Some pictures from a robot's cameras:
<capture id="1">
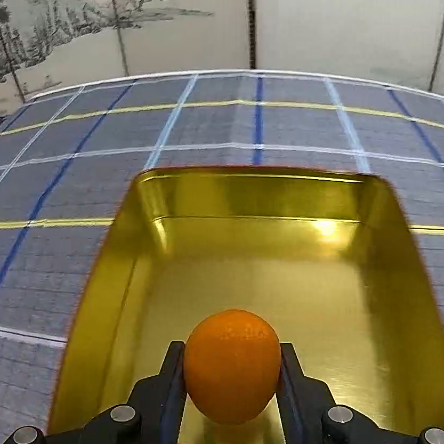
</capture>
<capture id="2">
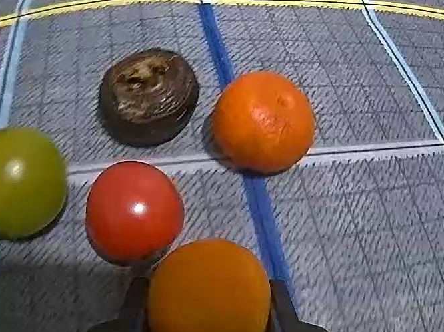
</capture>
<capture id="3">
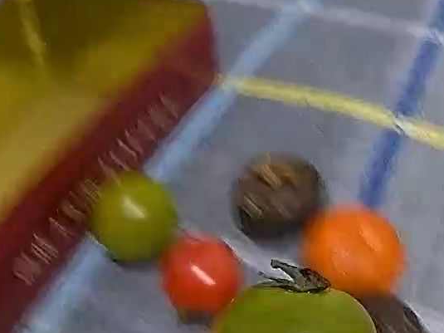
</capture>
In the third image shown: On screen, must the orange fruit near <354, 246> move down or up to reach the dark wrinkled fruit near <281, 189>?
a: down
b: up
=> b
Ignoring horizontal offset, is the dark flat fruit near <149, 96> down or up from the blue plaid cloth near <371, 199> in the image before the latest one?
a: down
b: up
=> b
